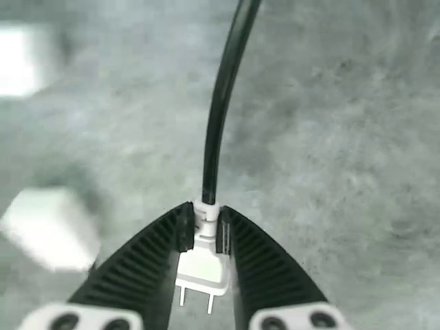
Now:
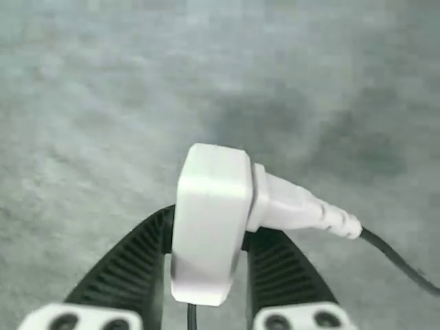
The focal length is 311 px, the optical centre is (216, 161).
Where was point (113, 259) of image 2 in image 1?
on the gripper
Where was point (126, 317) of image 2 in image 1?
on the gripper
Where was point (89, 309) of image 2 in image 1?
on the gripper
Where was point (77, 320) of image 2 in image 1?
on the gripper
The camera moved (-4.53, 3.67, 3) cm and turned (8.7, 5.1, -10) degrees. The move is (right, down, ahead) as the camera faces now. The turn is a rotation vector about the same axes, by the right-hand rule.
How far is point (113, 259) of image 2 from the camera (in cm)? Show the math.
In image 1: it moves with the camera, so can't triangulate
Depth by eye ≈ 9.1 cm
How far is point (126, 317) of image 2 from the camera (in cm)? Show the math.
In image 1: it moves with the camera, so can't triangulate
Depth by eye ≈ 7.2 cm
